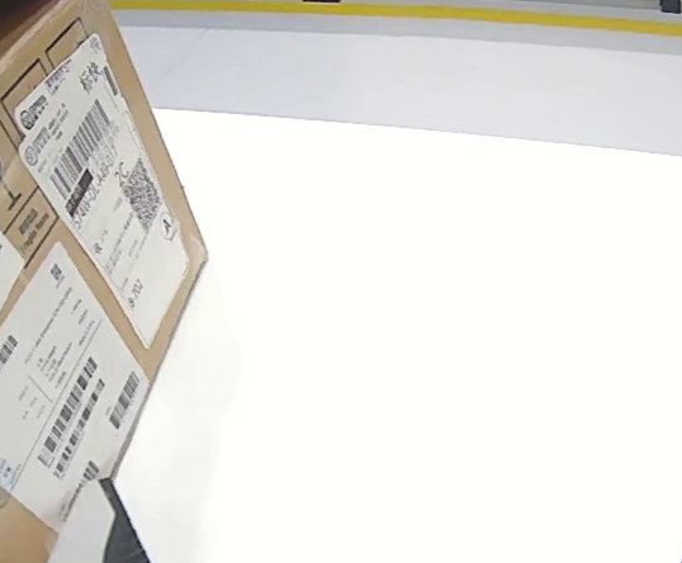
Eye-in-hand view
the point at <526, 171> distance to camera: 45 cm
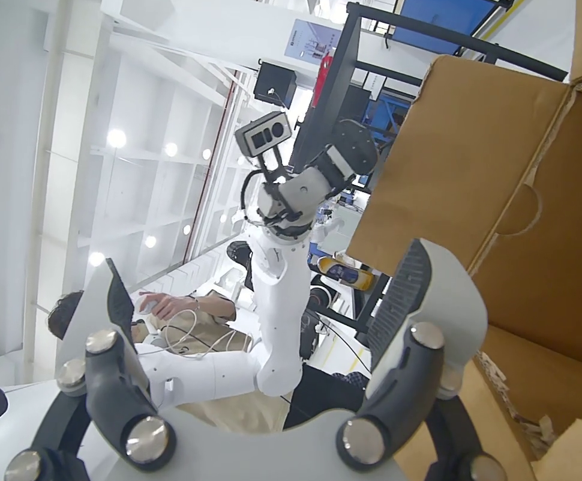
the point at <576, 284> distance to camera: 29 cm
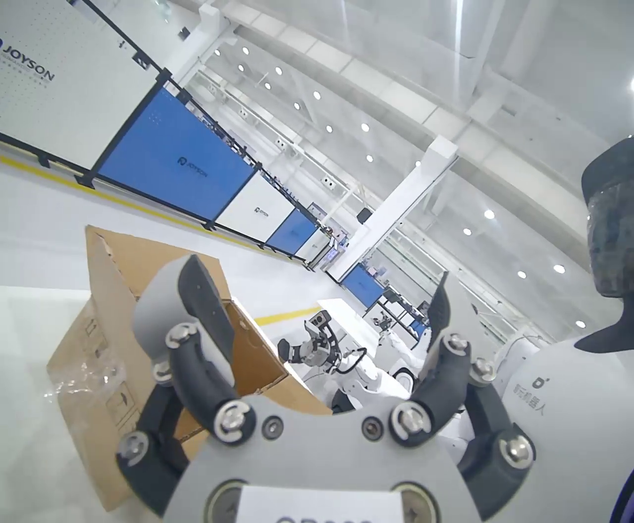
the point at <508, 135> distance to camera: 477 cm
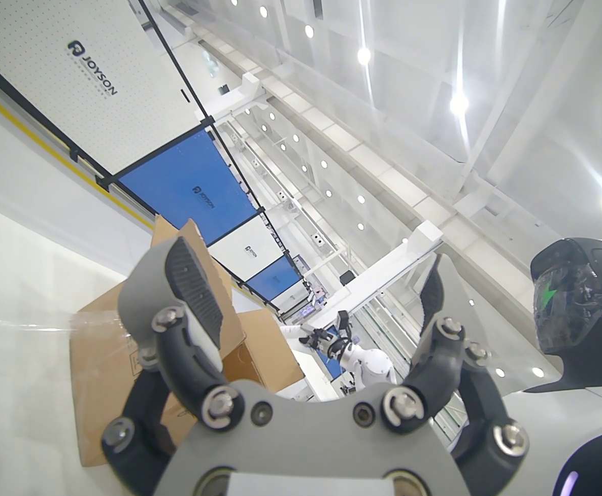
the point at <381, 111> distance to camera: 568 cm
